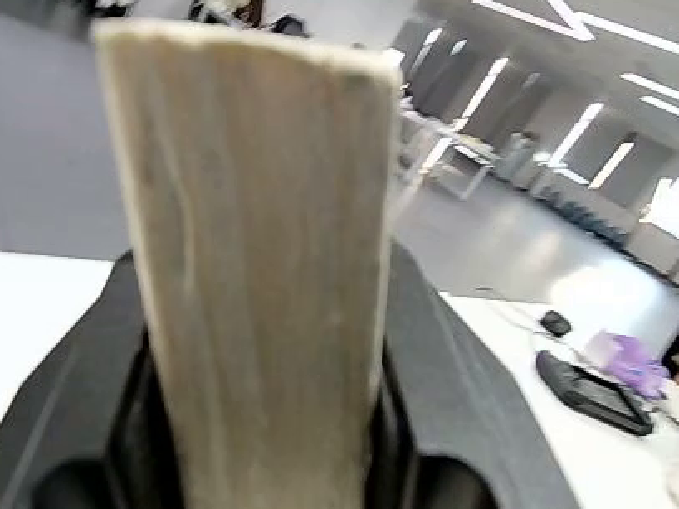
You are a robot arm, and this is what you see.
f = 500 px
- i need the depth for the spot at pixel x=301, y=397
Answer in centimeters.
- Roughly 6.0 centimeters
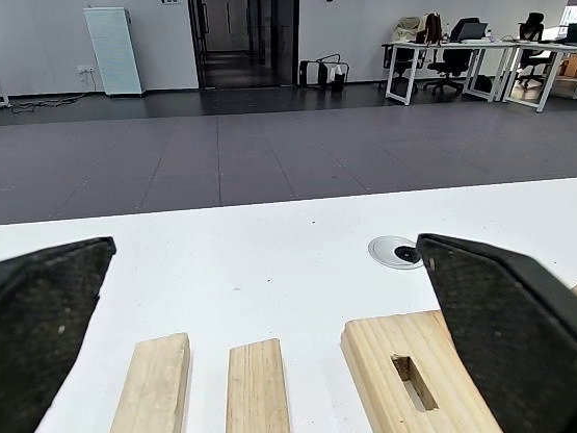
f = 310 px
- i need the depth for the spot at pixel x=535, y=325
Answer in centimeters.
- Roughly 5.5 centimeters
